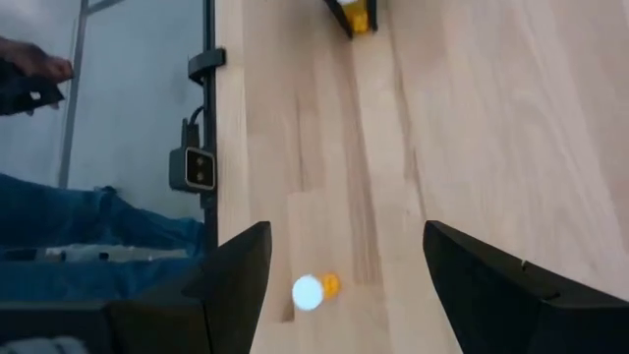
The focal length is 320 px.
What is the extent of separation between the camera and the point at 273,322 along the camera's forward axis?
0.326m

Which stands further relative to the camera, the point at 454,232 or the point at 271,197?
the point at 271,197

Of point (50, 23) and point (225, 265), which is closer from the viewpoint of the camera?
point (225, 265)

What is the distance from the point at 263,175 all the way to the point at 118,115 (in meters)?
1.686

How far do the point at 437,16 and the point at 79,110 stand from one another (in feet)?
6.933

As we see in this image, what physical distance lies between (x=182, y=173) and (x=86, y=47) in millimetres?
2162

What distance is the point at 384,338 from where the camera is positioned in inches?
11.24

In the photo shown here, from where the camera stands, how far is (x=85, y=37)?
1.942 m

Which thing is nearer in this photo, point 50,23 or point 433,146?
point 433,146

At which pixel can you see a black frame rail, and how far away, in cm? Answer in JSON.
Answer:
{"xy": [208, 118], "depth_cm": 40.9}

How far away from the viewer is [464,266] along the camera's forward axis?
8.0cm

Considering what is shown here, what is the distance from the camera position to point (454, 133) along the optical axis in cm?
29.7

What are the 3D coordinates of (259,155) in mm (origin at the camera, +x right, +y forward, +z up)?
(-65, 370, 27)

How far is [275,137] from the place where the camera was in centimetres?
36.7

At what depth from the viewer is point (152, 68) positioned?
1.660 m

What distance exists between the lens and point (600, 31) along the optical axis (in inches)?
10.64

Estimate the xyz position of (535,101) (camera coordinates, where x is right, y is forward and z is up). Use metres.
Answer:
(0.194, 0.278, 0.068)

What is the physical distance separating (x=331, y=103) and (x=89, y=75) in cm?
208.0
